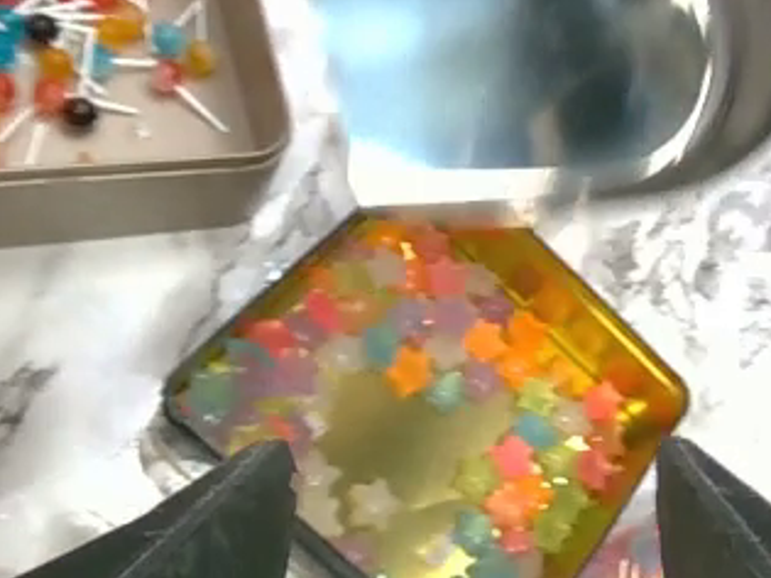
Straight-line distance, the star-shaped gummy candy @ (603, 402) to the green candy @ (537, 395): 3.5 centimeters.
